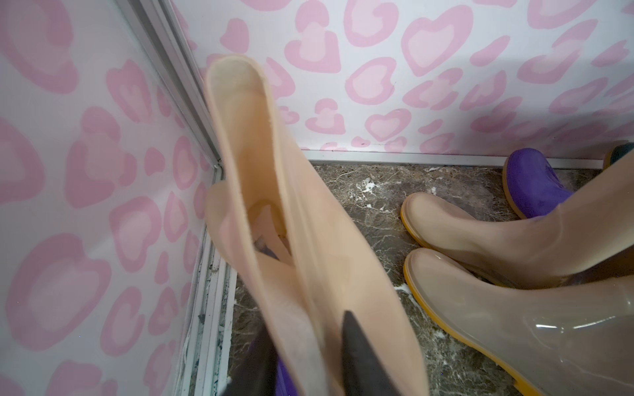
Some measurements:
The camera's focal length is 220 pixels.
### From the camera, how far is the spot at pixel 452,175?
411 millimeters

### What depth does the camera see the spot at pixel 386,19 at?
233 millimeters

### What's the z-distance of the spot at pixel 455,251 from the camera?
317 millimeters

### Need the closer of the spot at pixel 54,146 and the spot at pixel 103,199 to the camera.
the spot at pixel 54,146

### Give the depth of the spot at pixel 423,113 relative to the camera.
351 millimeters

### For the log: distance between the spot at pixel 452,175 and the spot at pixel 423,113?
134 millimeters

